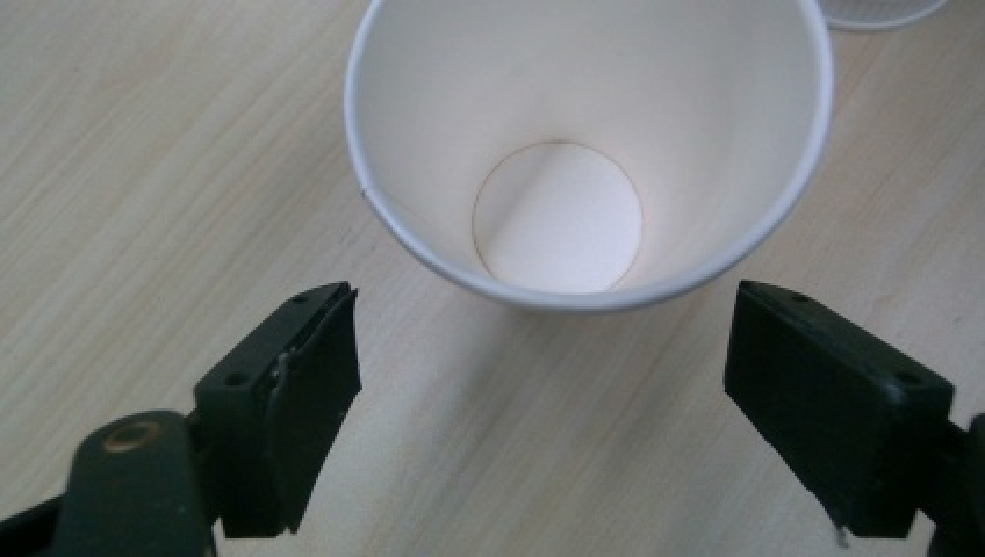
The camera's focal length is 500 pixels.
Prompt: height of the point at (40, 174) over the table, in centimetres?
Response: It's 0.0 cm up.

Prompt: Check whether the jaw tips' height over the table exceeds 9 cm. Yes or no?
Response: No

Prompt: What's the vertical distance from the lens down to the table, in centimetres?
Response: It's 16.5 cm up.

